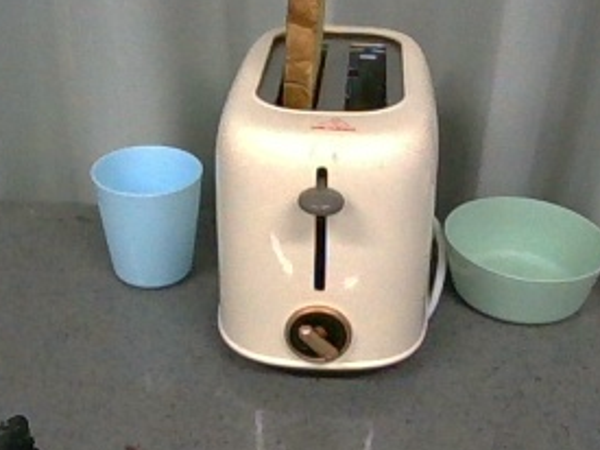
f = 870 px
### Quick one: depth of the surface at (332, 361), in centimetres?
Roughly 52.8 centimetres.

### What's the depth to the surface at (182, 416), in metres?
It's roughly 0.523 metres from the lens.

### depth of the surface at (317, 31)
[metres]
Depth: 0.525 metres.

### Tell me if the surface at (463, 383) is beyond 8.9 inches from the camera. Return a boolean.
True

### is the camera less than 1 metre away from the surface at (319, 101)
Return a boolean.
True

